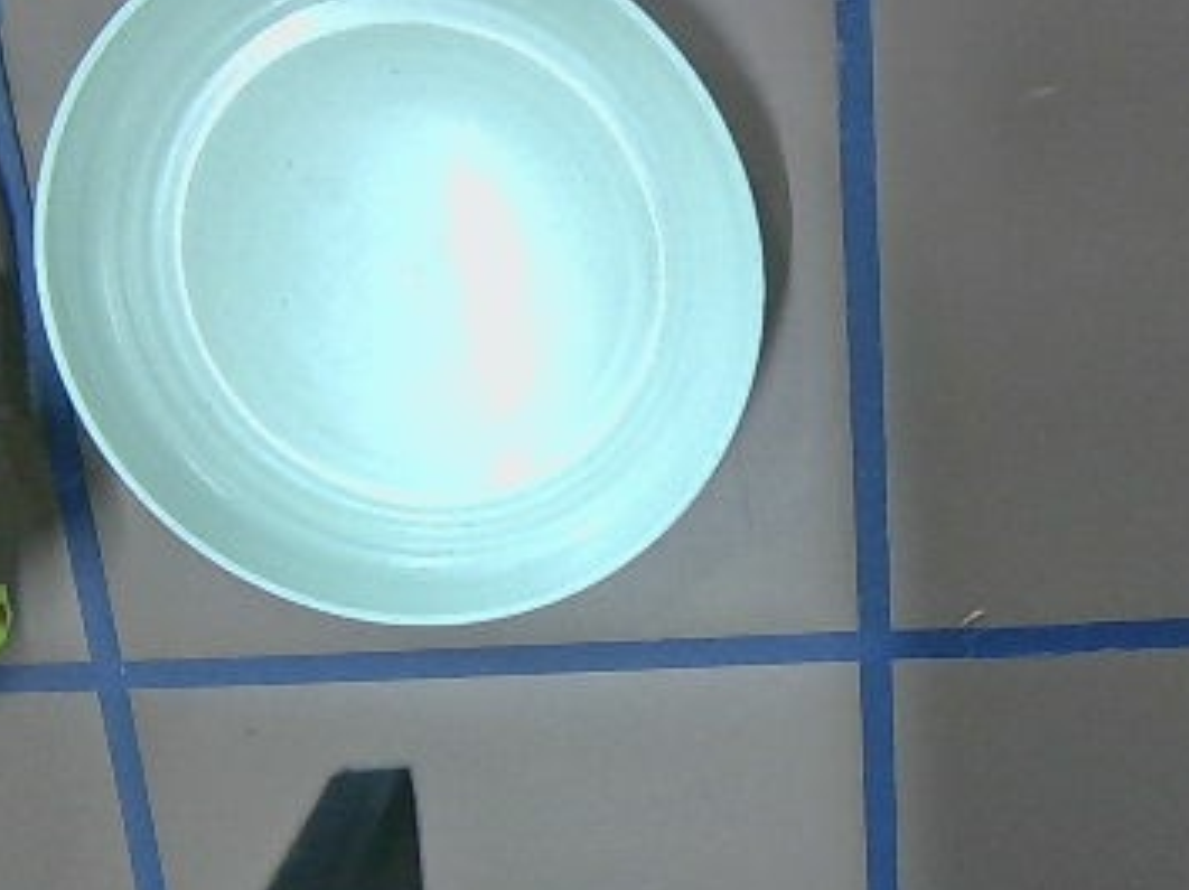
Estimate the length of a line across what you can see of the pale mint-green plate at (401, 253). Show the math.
Real span ≈ 19.5 cm
Opposite edges: (38, 263), (760, 263)
Apparent span = 760 − 38 = 722 px
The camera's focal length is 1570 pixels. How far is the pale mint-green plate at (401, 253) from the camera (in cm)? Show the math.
Depth = focal length × real span ÷ apparent span = 1570 × 19.5 ÷ 722 = 42.4 cm
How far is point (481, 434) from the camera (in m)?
0.452
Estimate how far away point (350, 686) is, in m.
0.487
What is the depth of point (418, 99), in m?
0.425
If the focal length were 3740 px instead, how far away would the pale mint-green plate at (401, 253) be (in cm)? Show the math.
Depth = focal length × real span ÷ apparent span = 3740 × 19.5 ÷ 722 = 101.0 cm
